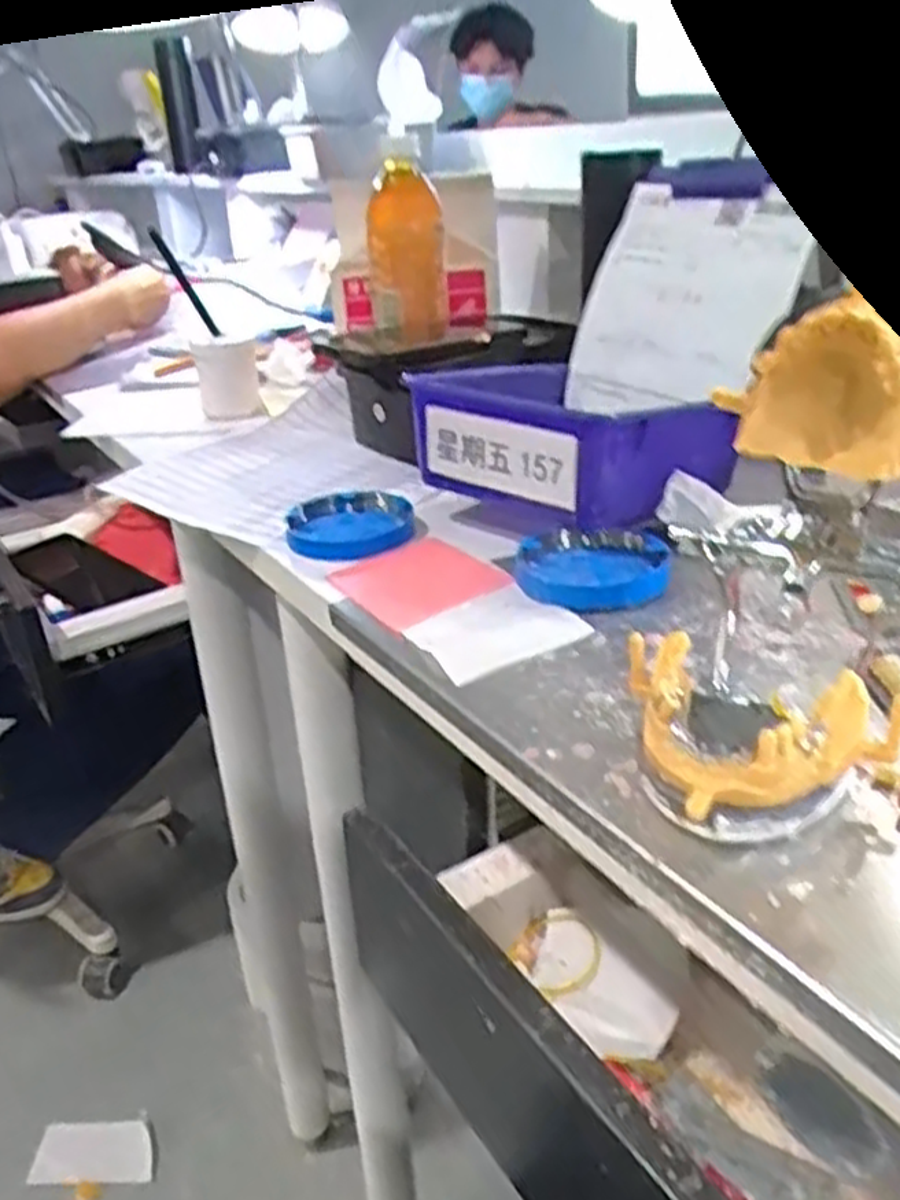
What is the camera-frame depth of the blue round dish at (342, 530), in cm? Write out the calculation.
Edges: (285, 531), (415, 522)
Real size across the view ~ 8.0 cm
Size in the image = sqrt((415 - 285)**2 + (531 - 522)**2) = 130 px
Focal length ~ 950 px
Distance = focal length * real size / size in the image = 950 * 8.0 / 130 = 58.5 cm
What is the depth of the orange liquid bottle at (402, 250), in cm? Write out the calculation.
Edges: (402, 157), (410, 341)
Real size across the view ~ 14.9 cm
Size in the image = sqrt((410 - 402)**2 + (341 - 157)**2) = 184 px
Distance = focal length * real size / size in the image = 950 * 14.9 / 184 = 76.9 cm
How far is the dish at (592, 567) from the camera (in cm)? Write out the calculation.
Edges: (513, 571), (670, 573)
Real size across the view ~ 8.1 cm
Size in the image = sqrt((670 - 513)**2 + (573 - 571)**2) = 157 px
Distance = focal length * real size / size in the image = 950 * 8.1 / 157 = 49.0 cm
